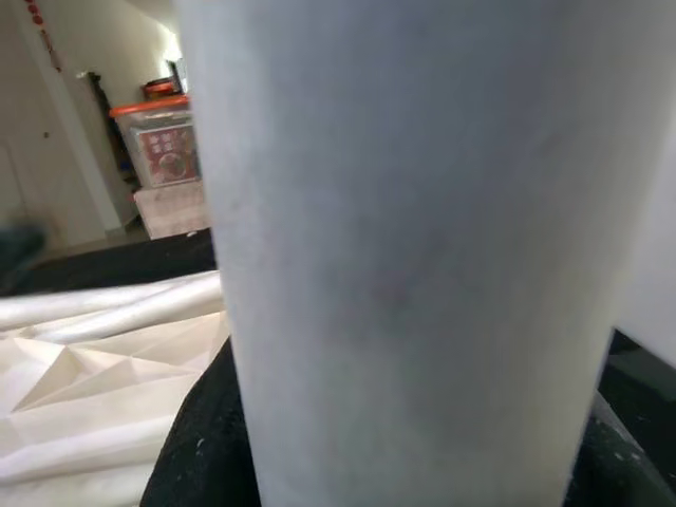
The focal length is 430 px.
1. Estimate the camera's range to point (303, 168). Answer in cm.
4.3 centimetres
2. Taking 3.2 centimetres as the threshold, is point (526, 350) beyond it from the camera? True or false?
true
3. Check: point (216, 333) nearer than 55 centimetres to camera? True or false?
true
